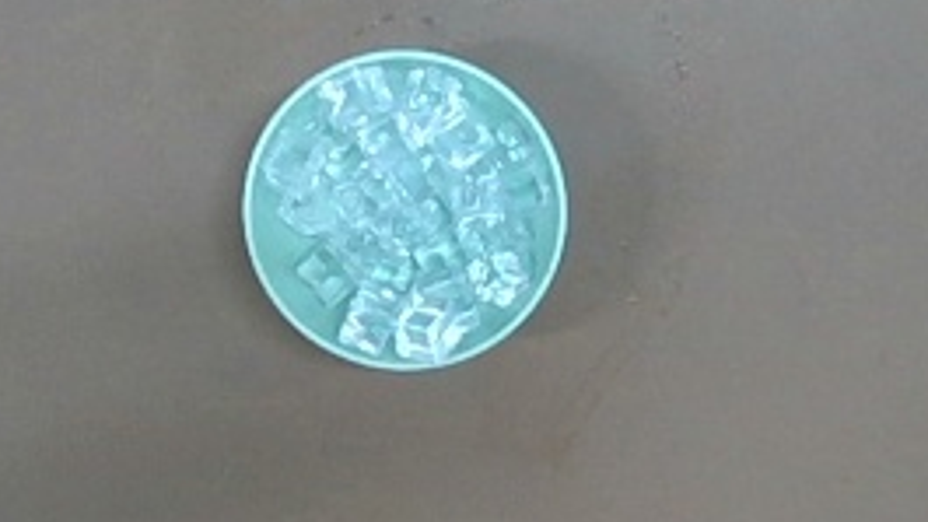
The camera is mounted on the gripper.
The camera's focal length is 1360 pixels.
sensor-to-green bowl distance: 22.5 in
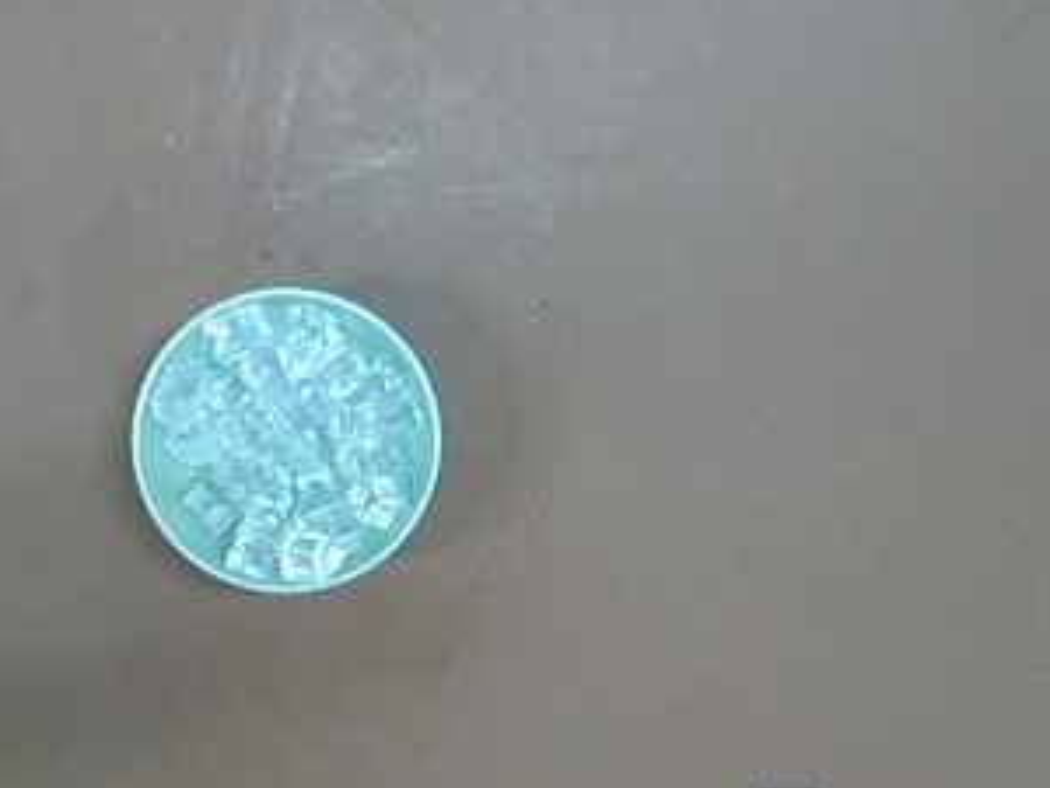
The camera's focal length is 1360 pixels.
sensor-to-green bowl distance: 23.8 in
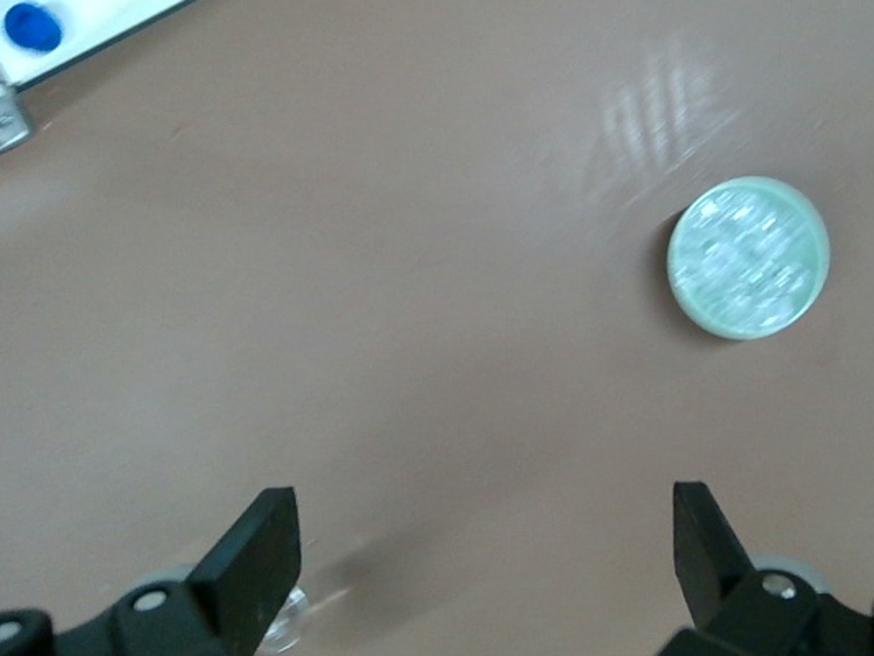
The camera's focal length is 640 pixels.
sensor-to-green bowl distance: 21.9 in
